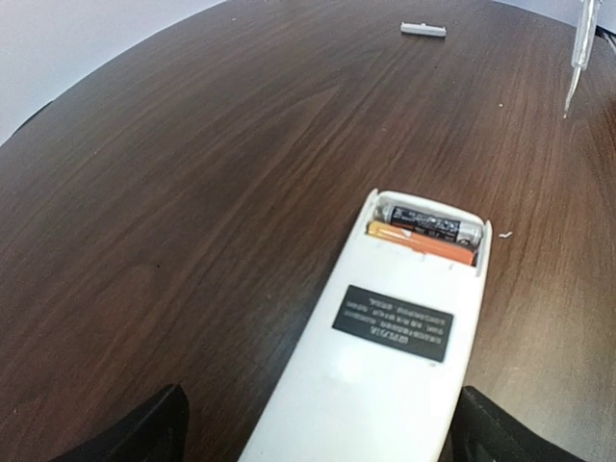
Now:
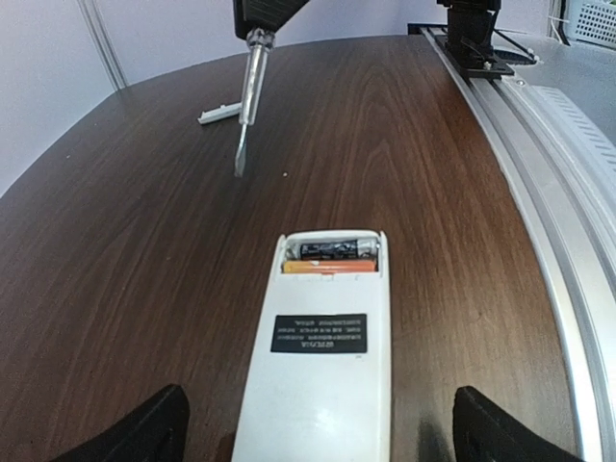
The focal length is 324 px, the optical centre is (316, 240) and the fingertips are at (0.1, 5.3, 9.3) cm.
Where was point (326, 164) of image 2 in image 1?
[537, 112]
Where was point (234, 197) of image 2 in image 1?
[453, 104]
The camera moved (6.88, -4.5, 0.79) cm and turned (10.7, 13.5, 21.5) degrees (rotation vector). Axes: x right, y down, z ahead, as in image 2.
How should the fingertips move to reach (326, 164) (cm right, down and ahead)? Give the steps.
In image 1: (537, 112)
Lens distortion: too large to triangulate
Depth ≈ 22.8 cm
Right of the camera ≈ 0.7 cm
Down from the camera ≈ -5.5 cm
Offset = (right, down, depth) - fingertips = (0.7, -5.5, 22.8) - (0.1, 5.3, 9.3) = (0.6, -10.8, 13.5) cm
If I closed now, would that point be between the fingertips? no
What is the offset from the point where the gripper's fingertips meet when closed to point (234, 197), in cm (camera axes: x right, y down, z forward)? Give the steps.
In image 1: (453, 104)
Lens distortion: too large to triangulate
Depth ≈ 21.9 cm
Right of the camera ≈ -5.7 cm
Down from the camera ≈ -3.0 cm
Offset = (right, down, depth) - fingertips = (-5.7, -3.0, 21.9) - (0.1, 5.3, 9.3) = (-5.8, -8.3, 12.6) cm
If I closed now, would that point be between the fingertips? no
